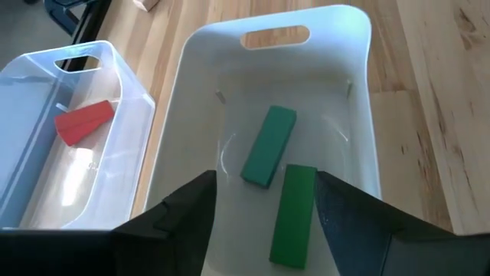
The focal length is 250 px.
- distance left right from fingers to the green bar near (288, 255)?
- right: 0.020 m
- Would the green bar near (288, 255) remain out ahead of the end effector after it moves 0.023 m forward? Return a boolean.
- true
- How far ahead of the fingertips, along the approach axis, is the red block near (77, 123)?
- 0.181 m
